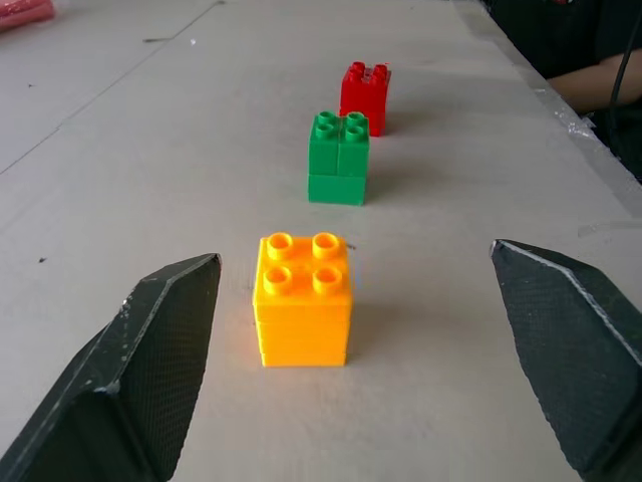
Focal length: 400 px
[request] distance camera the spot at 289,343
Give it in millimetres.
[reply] 141
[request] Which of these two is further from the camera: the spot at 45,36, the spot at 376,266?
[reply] spot at 45,36
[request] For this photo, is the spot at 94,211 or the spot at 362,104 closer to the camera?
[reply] spot at 94,211
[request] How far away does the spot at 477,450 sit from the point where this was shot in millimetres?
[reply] 125
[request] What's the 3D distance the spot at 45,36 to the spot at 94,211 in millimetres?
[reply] 359
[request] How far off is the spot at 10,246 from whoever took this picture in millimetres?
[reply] 195
